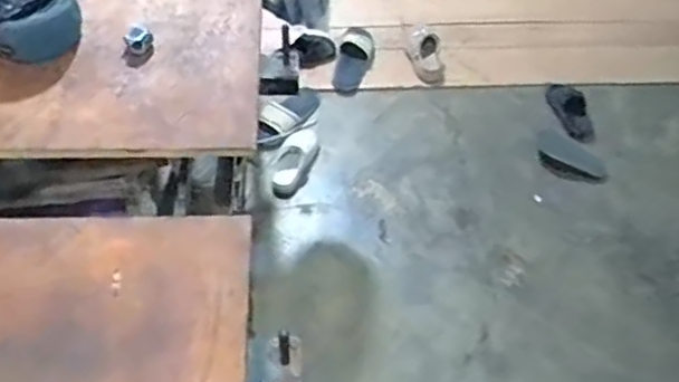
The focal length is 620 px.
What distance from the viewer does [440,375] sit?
1.596 meters

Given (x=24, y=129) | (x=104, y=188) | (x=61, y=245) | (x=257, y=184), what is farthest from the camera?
(x=257, y=184)

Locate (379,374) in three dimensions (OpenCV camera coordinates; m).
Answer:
(0.101, 0.467, 1.583)

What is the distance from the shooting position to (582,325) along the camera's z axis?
1.672 metres

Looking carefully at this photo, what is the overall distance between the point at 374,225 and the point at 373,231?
0.022 metres

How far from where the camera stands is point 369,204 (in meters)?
1.934

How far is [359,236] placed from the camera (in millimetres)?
1930

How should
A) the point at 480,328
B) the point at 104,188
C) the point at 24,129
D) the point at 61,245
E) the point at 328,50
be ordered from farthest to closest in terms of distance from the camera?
1. the point at 328,50
2. the point at 480,328
3. the point at 104,188
4. the point at 24,129
5. the point at 61,245

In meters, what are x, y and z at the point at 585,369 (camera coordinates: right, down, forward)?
(0.634, 0.459, 1.602)

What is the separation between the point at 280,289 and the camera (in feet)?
6.039

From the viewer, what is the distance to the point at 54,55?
3.281 ft

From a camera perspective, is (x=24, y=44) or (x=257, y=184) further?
(x=257, y=184)

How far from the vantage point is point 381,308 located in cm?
180.8

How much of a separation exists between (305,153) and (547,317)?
860mm

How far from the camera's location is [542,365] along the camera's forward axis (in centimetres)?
161.1

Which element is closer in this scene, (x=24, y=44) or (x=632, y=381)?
(x=24, y=44)

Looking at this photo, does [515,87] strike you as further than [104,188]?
Yes

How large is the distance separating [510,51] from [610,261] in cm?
97.9

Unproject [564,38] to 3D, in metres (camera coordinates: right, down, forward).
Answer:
(0.926, -0.627, 2.560)

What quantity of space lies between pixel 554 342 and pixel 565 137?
826mm

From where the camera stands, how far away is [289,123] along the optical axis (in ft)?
6.667

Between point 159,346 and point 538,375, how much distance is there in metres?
1.169

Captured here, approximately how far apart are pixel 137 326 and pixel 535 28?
2.189m
